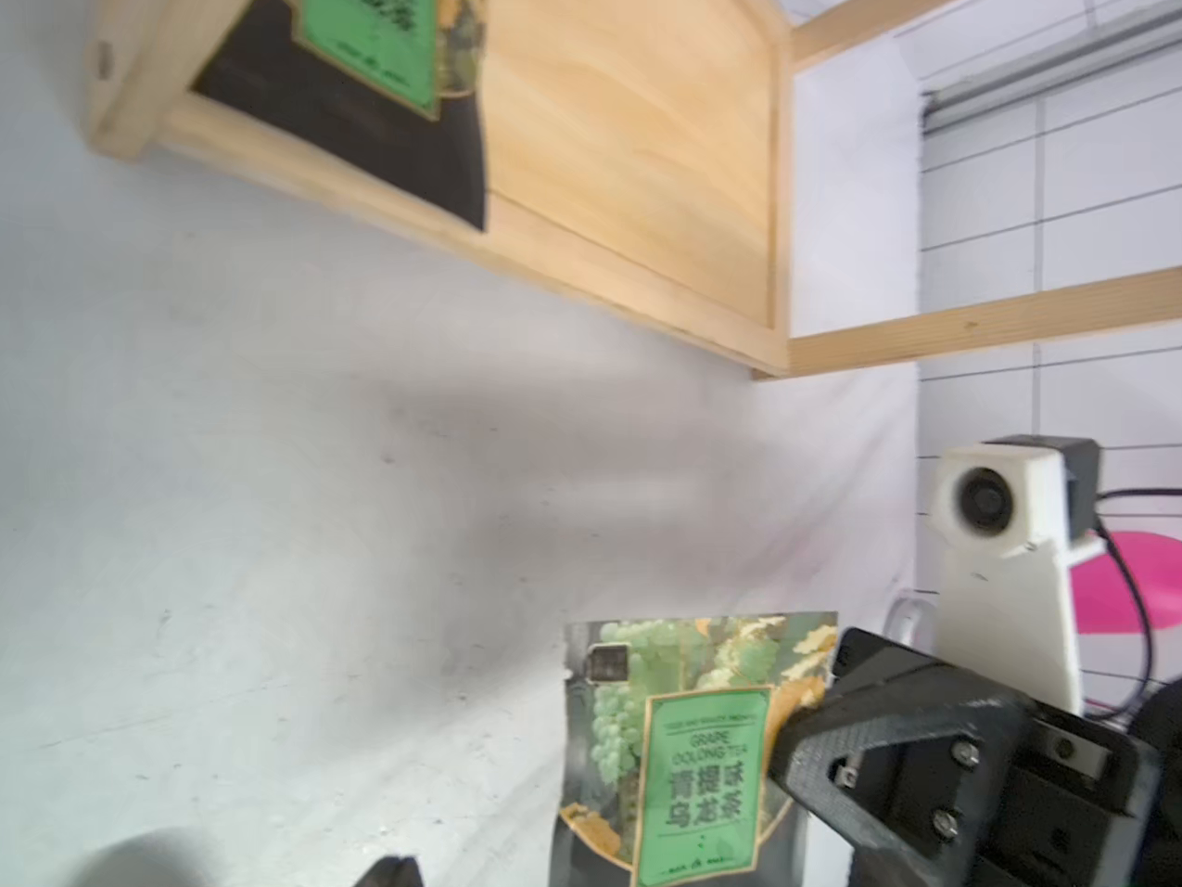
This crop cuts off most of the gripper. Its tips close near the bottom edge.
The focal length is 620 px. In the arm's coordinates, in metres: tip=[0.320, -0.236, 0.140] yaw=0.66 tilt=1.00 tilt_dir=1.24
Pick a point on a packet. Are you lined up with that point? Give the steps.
Packet: pixel (677, 839)
Spot straight below the gripper: (267, 727)
Offset right in the image ≈ 0.052 m
Offset up in the image ≈ -0.020 m
Image right, in the arm's axes = (cos(yaw), sin(yaw)) = (cos(0.66), sin(0.66)) = (0.790, 0.613)
Image up, in the arm's axes = (-sin(yaw), cos(yaw)) = (-0.613, 0.790)
Move = offset right * image right + offset up * image up = 0.052 * (0.790, 0.613) + (-0.020) * (-0.613, 0.790) = (0.053, 0.016) m
Target = tip + move = (0.320, -0.236) + (0.053, 0.016) = (0.373, -0.220) m
Distance to move = sqrt(0.053^2 + 0.016^2) = 0.055 m
Lined up (within 0.02 m)? 0.055 >= 0.02, so no
